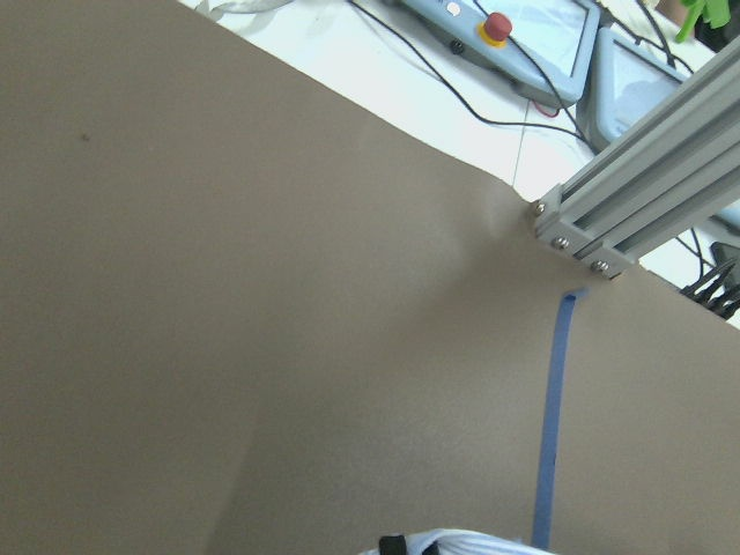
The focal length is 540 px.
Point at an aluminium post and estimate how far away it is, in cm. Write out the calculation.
Position in the image: (646, 184)
Edge pixels: (630, 128), (706, 220)
Apparent span = sqrt((706 - 630)**2 + (220 - 128)**2) = 119 px
Actual span ~ 6.7 cm
Distance from the camera = focal length * actual span / apparent span = 540 * 6.7 / 119 = 30.4 cm
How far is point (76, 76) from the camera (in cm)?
26.7
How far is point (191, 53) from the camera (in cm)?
30.3
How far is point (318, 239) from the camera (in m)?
0.28
